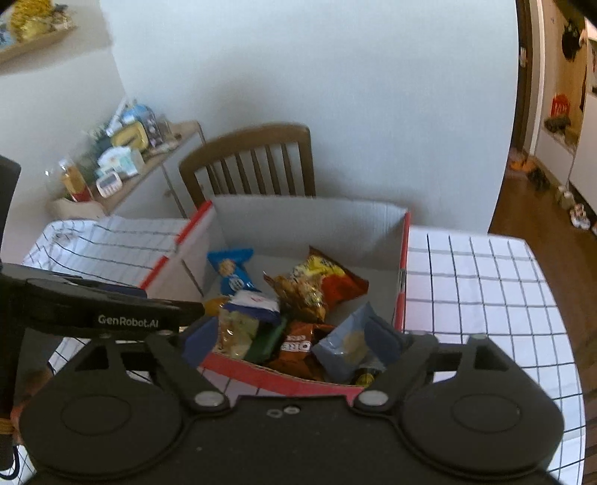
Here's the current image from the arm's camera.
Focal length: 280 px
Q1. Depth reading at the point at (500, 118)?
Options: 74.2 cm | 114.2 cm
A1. 74.2 cm

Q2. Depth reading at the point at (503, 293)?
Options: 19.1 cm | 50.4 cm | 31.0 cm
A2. 31.0 cm

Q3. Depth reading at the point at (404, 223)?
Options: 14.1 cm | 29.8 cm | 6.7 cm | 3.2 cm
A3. 29.8 cm

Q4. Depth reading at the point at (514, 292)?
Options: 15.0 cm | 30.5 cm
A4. 30.5 cm

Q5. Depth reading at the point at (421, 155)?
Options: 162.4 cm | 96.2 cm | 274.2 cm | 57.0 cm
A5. 96.2 cm

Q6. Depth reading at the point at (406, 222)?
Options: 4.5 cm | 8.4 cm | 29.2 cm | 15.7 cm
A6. 29.2 cm

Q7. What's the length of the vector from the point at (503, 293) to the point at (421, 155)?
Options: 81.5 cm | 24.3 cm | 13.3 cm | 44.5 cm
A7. 81.5 cm

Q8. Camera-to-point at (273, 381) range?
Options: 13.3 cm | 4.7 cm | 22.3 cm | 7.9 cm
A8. 22.3 cm

